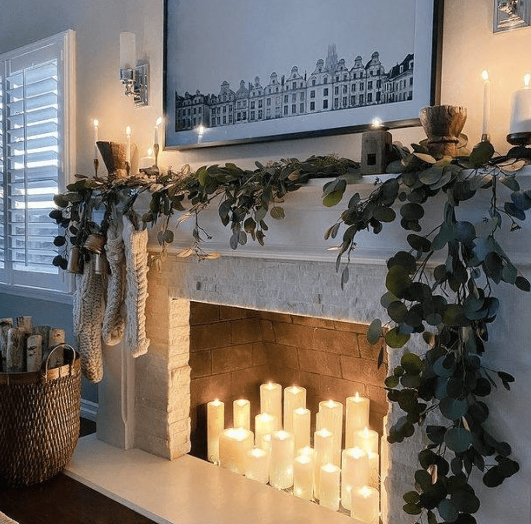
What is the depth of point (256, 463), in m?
2.160
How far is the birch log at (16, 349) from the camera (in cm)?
209.0
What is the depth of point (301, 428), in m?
2.186
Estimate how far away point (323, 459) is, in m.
2.086
